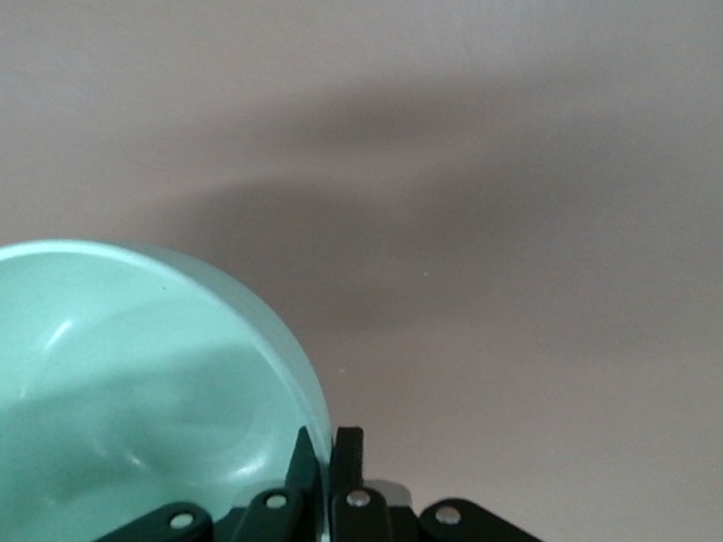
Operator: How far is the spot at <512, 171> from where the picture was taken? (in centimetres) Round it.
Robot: I'd estimate 28 centimetres.
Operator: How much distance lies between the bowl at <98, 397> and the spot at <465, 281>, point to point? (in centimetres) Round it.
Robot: Roughly 20 centimetres in a straight line.
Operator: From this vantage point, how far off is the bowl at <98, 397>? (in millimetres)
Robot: The camera is 187 millimetres from the bowl at <98, 397>.
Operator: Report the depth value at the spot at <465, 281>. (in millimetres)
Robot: Around 310 millimetres.
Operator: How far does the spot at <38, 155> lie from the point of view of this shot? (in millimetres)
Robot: It's roughly 324 millimetres from the lens.
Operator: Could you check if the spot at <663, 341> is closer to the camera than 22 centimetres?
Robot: no
